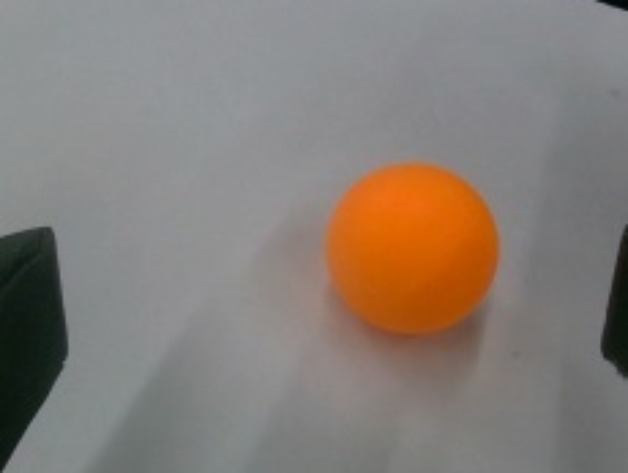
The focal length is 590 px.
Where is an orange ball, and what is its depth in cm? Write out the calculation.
Position in the image: (410, 241)
Endpoints: (329, 248), (498, 248)
Span in pixels = 498 − 329 = 169 px
True span ≈ 3.7 cm
Depth = focal length × true span / span in pixels = 590 × 3.7 / 169 = 12.9 cm
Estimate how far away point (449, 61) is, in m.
0.242
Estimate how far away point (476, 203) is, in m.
0.131
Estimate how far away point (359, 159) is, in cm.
19.3
